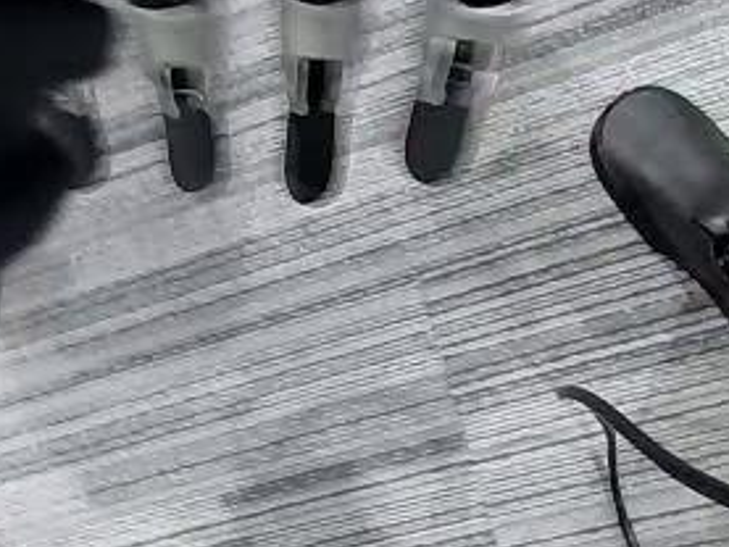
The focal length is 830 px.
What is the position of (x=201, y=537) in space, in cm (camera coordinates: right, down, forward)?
(-11.1, 18.2, 54.5)

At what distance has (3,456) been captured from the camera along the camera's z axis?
546 millimetres

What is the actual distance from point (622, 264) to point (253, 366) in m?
0.238

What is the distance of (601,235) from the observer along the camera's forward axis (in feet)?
1.797

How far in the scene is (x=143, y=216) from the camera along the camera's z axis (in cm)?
54.6

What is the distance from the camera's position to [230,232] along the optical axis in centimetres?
54.5

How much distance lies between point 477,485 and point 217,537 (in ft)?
0.586

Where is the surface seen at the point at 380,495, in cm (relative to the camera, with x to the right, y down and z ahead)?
(1.1, 14.8, 54.5)

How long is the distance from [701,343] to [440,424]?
6.44 inches

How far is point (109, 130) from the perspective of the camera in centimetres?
54.8

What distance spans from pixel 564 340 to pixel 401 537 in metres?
0.165

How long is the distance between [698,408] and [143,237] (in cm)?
36.9

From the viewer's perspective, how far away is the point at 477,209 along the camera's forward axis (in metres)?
0.545

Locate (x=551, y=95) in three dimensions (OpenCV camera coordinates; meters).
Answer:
(0.109, -0.104, 0.546)

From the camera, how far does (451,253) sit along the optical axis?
0.545 m

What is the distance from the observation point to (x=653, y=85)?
54.8 cm

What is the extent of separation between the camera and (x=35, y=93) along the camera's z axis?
0.060 metres

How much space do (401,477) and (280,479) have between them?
3.18 inches
